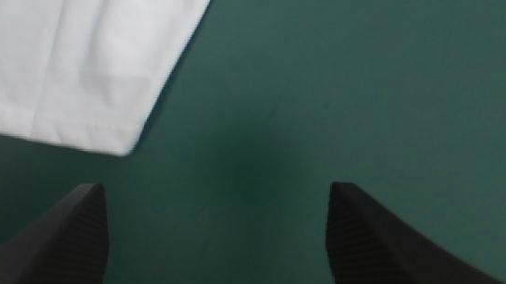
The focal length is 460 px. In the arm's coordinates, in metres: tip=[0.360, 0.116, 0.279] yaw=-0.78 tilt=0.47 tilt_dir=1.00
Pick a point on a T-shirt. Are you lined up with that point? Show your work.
T-shirt: at (60, 4)
Going straight down, the gripper lands at: (239, 170)
Offset right in the picture ≈ -0.129 m
Offset up in the picture ≈ 0.116 m
Picture right, in the arm's axes = (cos(yaw), sin(yaw)) = (cos(-0.78), sin(-0.78)) = (0.711, -0.703)
Picture up, in the arm's axes = (-sin(yaw), cos(yaw)) = (0.703, 0.711)
Move = offset right × picture right + offset up × picture up = -0.129 × (0.711, -0.703) + 0.116 × (0.703, 0.711) = (-0.010, 0.173) m
New position = tip + move = (0.360, 0.116) + (-0.010, 0.173) = (0.350, 0.289) m
Length of the move = √((-0.010)² + 0.173²) = 0.173 m
Lined up (within 0.02 m)? 0.173 ≥ 0.02, so no
